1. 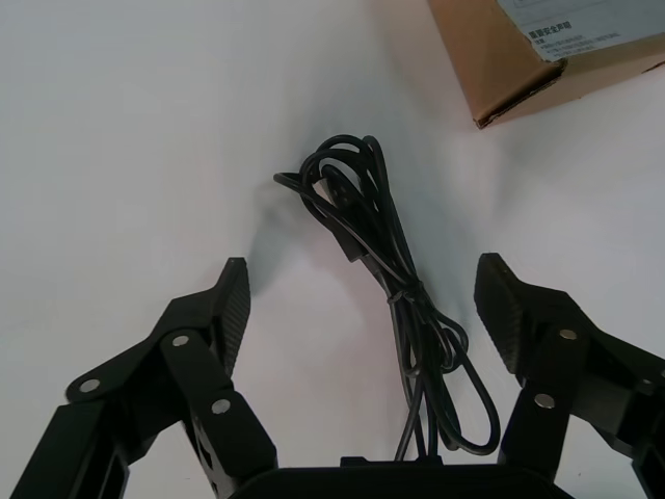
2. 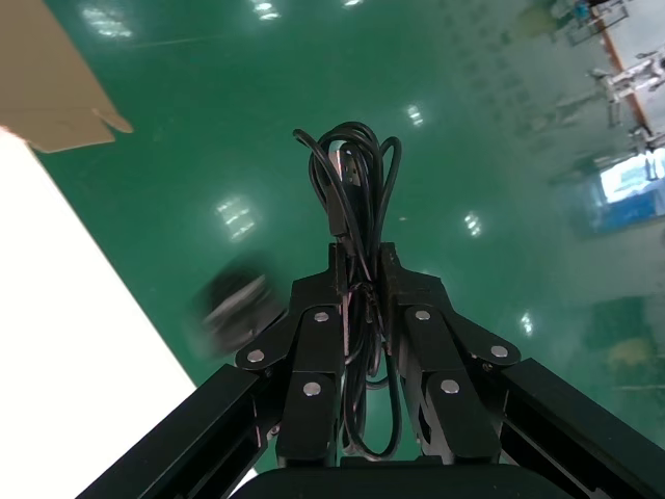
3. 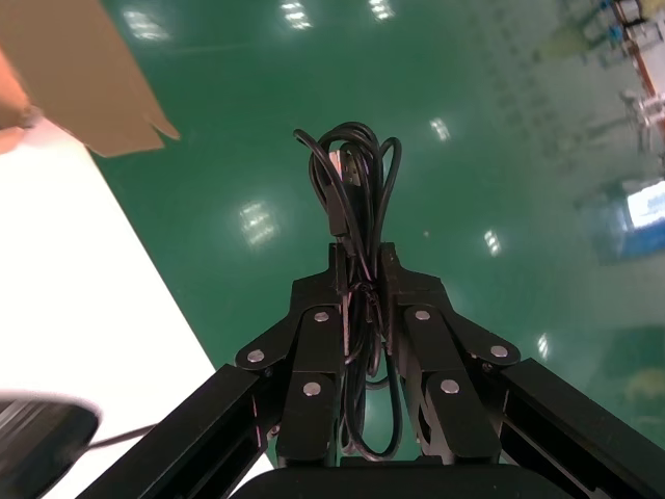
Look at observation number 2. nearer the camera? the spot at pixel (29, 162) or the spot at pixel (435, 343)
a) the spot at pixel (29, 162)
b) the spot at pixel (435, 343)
b

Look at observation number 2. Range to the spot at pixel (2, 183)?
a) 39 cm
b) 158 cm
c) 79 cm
a

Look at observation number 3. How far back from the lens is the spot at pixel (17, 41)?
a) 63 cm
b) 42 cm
b

